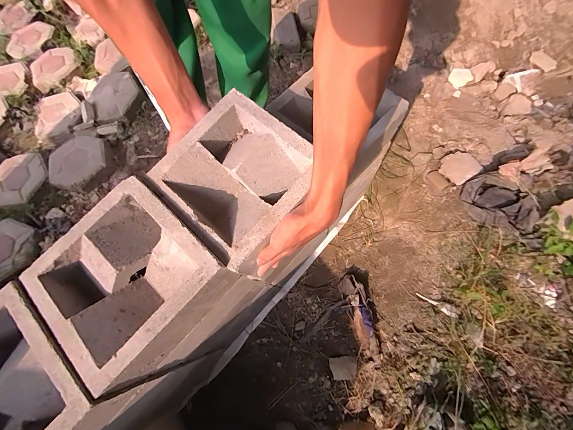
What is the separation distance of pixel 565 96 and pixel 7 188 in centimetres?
204.4

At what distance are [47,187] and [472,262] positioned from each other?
4.451 feet

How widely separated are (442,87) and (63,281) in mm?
1277

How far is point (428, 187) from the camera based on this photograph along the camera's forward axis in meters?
0.892

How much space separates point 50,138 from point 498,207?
1510 mm

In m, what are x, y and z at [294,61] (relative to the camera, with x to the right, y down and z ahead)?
(0.032, -0.597, 1.091)

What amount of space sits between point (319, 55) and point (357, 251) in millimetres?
668

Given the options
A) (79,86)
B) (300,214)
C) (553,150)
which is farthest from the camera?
(79,86)

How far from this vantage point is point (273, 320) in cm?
79.3

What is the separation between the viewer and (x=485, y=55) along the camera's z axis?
1.137m

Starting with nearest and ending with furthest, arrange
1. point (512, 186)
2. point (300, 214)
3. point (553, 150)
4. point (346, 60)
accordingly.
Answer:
point (346, 60) < point (300, 214) < point (512, 186) < point (553, 150)

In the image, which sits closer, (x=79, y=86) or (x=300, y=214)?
(x=300, y=214)

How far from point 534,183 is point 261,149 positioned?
0.900 m

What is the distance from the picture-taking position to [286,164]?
0.426 metres

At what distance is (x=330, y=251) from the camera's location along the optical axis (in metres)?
0.853

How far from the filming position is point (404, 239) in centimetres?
84.8

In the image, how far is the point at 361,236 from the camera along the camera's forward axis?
862 mm

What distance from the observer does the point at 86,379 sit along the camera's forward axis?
31.8cm

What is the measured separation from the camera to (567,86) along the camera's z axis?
3.560 feet

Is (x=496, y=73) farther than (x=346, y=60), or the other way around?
(x=496, y=73)

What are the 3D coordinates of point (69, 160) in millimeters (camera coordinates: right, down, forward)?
(-750, -190, 968)

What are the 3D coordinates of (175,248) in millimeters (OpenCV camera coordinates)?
(-145, 44, 365)

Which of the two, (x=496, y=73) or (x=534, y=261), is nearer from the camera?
(x=534, y=261)
